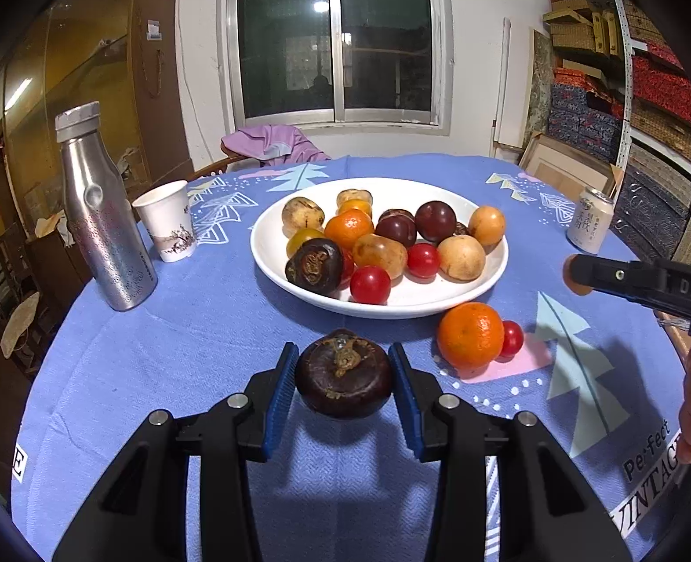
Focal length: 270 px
- the spot at (x=186, y=230) vs the spot at (x=298, y=381) closest: spot at (x=298, y=381)
- the spot at (x=235, y=280) distance to camera (cm): 24.9
- estimated depth of the spot at (x=335, y=83) (cm): 111.5
- the spot at (x=212, y=190)/the spot at (x=518, y=297) farther from lens: spot at (x=212, y=190)
- the spot at (x=153, y=334) camera depth (cm): 19.4
- distance from the spot at (x=186, y=230) to the spot at (x=212, y=190) (cm): 22.3
